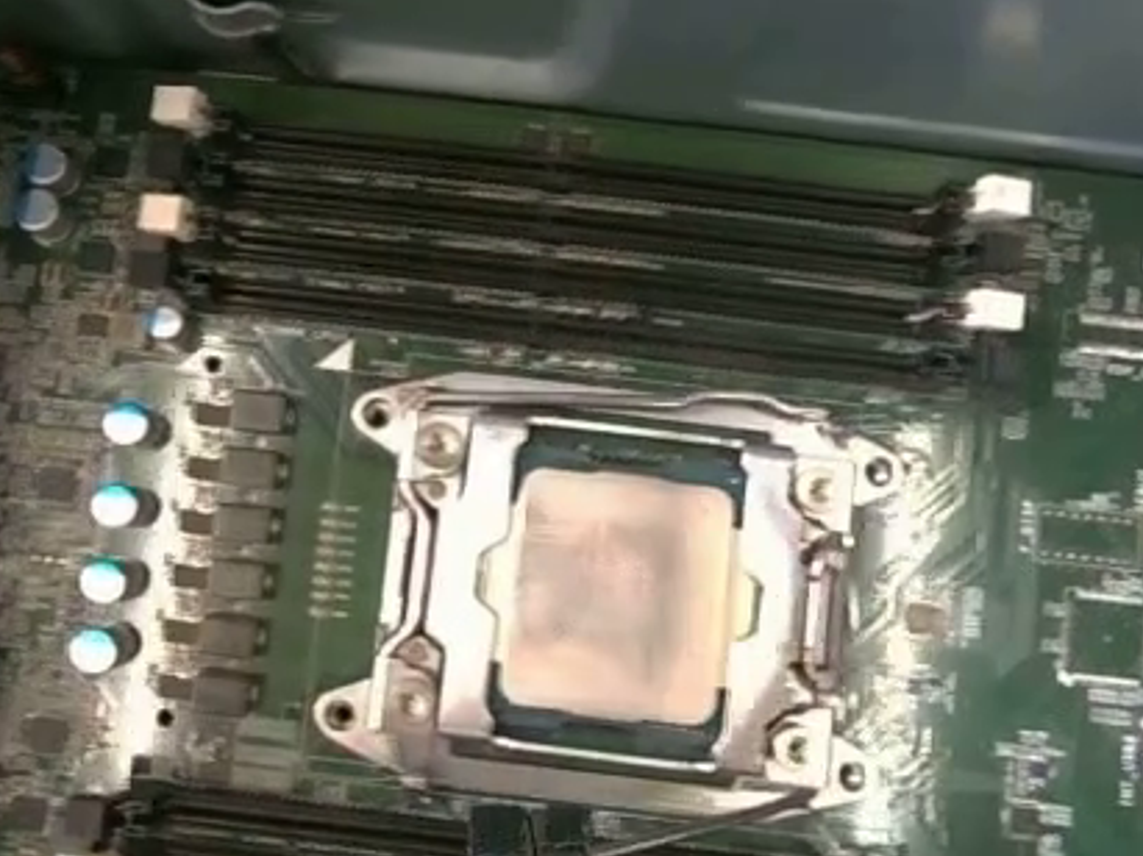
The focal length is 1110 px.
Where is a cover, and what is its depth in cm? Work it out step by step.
Pixel: (802, 585)
Endpoints: (387, 569), (846, 621)
Size in pixels = sqrt((846 - 387)**2 + (621 - 569)**2) = 462 px
Physical size ~ 8.3 cm
Depth = focal length * physical size / size in pixels = 1110 * 8.3 / 462 = 19.9 cm
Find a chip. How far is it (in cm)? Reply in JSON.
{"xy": [613, 585], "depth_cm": 19.6}
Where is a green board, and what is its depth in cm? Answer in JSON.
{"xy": [1133, 671], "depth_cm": 20.2}
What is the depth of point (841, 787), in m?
0.200
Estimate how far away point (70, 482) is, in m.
0.206
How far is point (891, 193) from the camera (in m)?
0.208
